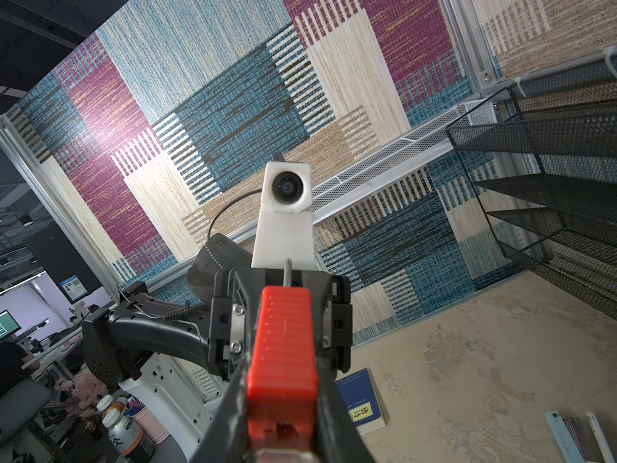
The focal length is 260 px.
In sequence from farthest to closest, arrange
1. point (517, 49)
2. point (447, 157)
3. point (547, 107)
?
point (447, 157) > point (517, 49) > point (547, 107)

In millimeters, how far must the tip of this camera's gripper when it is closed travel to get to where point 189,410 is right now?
444

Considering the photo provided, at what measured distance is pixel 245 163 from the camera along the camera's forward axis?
0.630 metres

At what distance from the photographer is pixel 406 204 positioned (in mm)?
672

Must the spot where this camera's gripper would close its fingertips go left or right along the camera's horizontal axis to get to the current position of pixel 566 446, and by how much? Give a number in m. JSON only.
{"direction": "right", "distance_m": 0.326}

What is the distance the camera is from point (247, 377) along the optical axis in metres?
0.080

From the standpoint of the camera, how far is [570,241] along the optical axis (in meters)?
0.563

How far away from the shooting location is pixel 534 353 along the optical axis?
0.498m

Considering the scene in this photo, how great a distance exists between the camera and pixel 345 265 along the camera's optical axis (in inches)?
28.00

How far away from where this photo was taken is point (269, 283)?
6.99 inches

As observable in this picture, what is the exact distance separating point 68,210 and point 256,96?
0.577m

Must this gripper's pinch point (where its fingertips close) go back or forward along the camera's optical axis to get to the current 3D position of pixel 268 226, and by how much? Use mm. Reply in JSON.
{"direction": "forward", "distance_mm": 99}

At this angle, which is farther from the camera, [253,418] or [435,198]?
[435,198]

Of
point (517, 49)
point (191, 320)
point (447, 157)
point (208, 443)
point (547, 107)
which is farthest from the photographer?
point (447, 157)

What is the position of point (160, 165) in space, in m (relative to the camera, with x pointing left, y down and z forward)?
(0.376, -0.156, 0.621)

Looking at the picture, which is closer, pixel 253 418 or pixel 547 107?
pixel 253 418

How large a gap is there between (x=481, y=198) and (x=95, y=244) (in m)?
1.009

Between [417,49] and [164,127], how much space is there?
59.5cm

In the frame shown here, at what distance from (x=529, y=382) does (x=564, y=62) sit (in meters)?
0.463

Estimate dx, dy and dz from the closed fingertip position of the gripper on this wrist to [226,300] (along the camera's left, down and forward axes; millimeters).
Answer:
(48, -3, 88)

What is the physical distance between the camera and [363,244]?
697mm

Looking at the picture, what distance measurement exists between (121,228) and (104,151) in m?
0.189

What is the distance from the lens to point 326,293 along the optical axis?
6.43 inches

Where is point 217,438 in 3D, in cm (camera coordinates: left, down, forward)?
(2.2, 4.6, 6.0)

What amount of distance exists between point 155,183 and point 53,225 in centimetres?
37.3

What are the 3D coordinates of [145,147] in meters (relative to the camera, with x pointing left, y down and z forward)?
(0.408, -0.196, 0.608)

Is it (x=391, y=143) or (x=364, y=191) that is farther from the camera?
(x=391, y=143)
